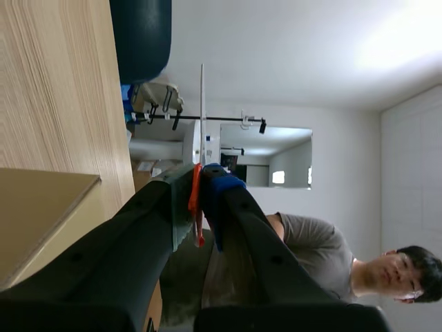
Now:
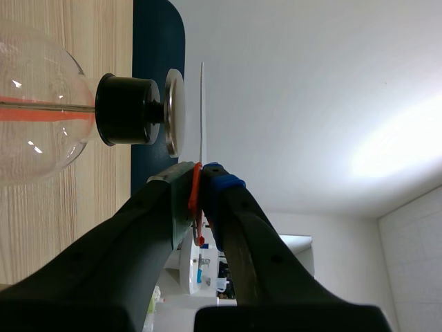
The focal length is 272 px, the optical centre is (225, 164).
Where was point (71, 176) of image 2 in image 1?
[35, 46]
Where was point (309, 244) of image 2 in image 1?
[309, 137]
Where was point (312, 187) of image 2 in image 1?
[318, 77]
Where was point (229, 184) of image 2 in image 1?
on the gripper
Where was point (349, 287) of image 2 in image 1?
[341, 176]
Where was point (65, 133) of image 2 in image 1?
out of view
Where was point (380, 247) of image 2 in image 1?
[378, 140]
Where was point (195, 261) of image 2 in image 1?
[197, 152]
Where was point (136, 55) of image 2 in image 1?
out of view
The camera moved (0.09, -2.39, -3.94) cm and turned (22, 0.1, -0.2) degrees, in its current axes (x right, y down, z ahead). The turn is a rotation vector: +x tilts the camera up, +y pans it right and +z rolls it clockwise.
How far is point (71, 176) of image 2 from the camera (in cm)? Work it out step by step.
In image 1: (35, 46)
Lens distortion: small
Without the rotation = (35, 46) rotated by (-22, -0.1, 0.2) degrees = (50, 156)
Parallax in x = 50 − 71 = -21 px
Pixels from centre = 50 − 225 = -175 px
Depth = (focal length × move right − pixels from centre × move ahead) ÷ parallax = (272 × 0.09 − (-175) × (-3.94)) ÷ (-21) = (24.48 − 689.5) ÷ (-21) = -665.02 ÷ (-21) = 31.7 cm
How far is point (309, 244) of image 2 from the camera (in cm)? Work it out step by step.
In image 1: (309, 137)
Lens distortion: small
Without the rotation = (309, 137) rotated by (-22, -0.1, 0.2) degrees = (311, 244)
Parallax in x = 311 − 309 = 2 px, too small to triangulate
Depth by eye ≈ 246.7 cm
